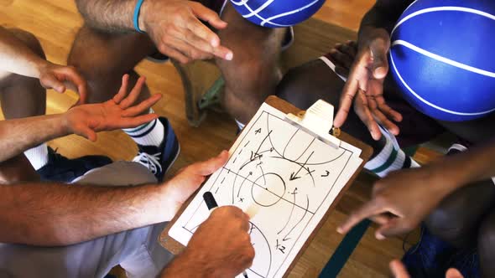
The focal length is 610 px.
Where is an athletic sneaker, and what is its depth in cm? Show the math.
Position in the image: (69, 167)
Opposite edges: (36, 171), (111, 161)
Apparent size = sqrt((111 - 36)^2 + (171 - 161)^2) = 76 px
True size: about 21.4 cm
Depth = focal length * true size / apparent size = 610 * 21.4 / 76 = 171.8 cm
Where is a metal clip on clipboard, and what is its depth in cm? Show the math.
Position in the image: (317, 122)
Opposite edges: (289, 113), (340, 140)
Apparent size = sqrt((340 - 289)^2 + (140 - 113)^2) = 58 px
True size: about 11.2 cm
Depth = focal length * true size / apparent size = 610 * 11.2 / 58 = 117.8 cm
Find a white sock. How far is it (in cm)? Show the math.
Position in the image: (390, 158)
Opposite edges: (365, 167), (404, 152)
Apparent size = sqrt((404 - 365)^2 + (167 - 152)^2) = 42 px
True size: about 10.6 cm
Depth = focal length * true size / apparent size = 610 * 10.6 / 42 = 154.0 cm
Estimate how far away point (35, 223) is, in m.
1.272
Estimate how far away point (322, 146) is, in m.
1.192
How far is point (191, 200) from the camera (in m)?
1.174
